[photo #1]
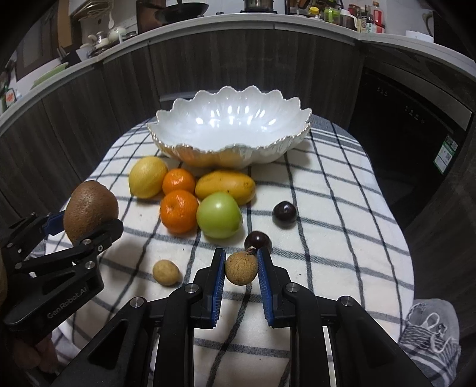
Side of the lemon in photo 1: left.
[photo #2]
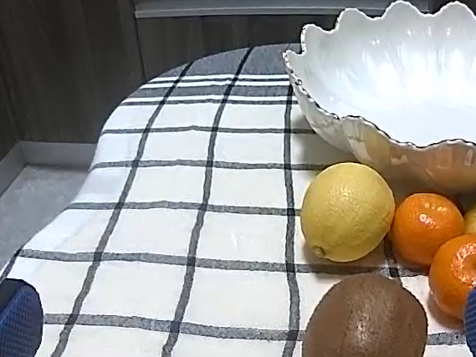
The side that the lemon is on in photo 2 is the right.
